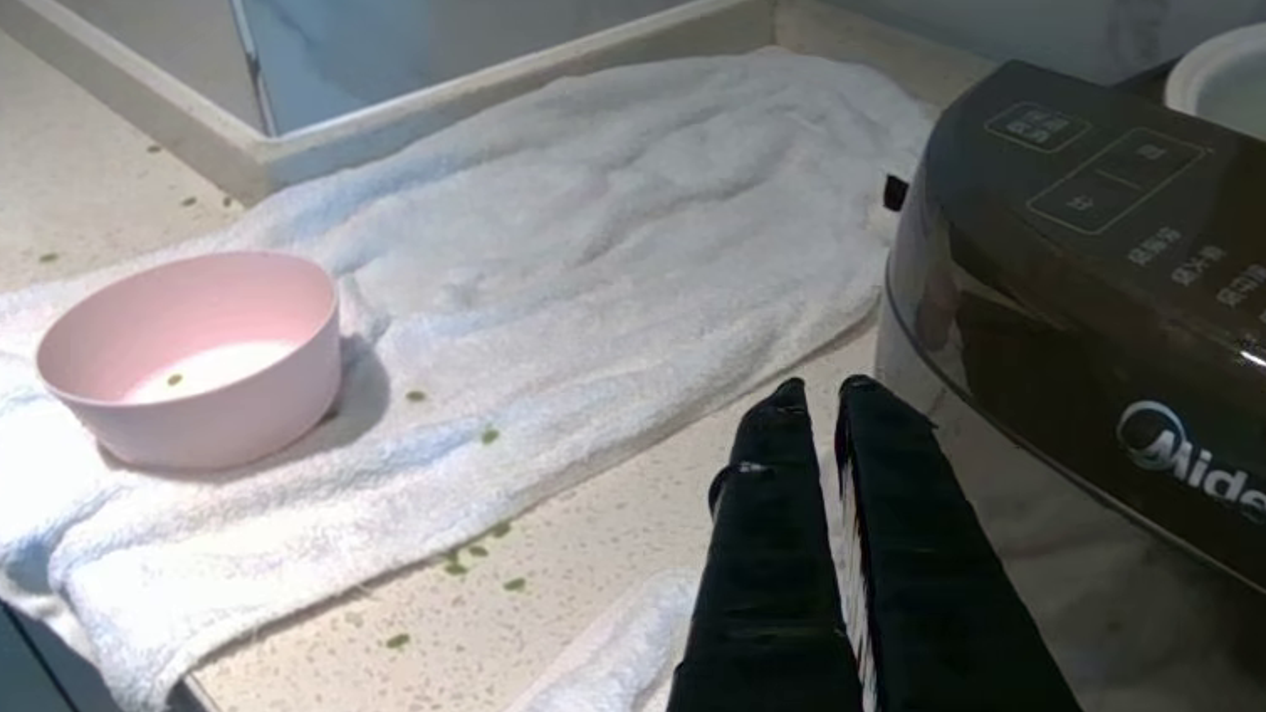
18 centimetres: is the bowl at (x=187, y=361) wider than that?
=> Nope
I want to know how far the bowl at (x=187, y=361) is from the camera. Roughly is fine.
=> 49 centimetres
